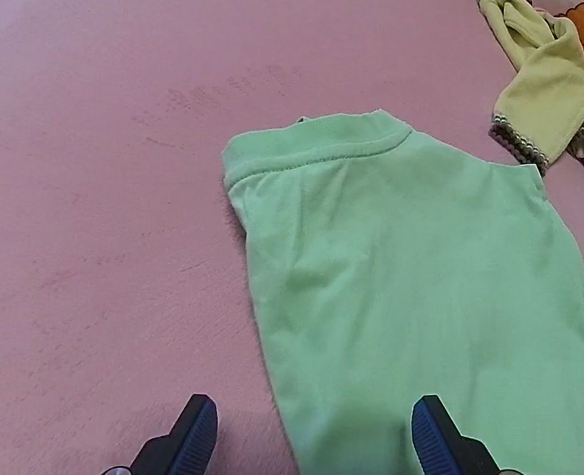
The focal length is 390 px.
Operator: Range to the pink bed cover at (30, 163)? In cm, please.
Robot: 17.2 cm.
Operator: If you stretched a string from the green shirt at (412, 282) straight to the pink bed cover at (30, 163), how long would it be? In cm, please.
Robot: 21.0 cm.
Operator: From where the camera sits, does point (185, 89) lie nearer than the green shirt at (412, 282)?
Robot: No.
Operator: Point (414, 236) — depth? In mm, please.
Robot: 191 mm.
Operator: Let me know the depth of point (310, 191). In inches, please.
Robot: 7.0 in.
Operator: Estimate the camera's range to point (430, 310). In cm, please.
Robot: 17.5 cm.
